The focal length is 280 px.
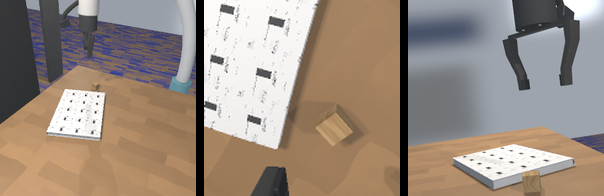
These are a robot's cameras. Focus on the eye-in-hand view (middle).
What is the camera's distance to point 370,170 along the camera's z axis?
298 millimetres

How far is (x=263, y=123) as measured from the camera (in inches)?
11.08

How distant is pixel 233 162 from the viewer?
1.056 ft

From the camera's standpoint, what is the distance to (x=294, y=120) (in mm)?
291

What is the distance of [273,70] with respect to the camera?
0.858 feet
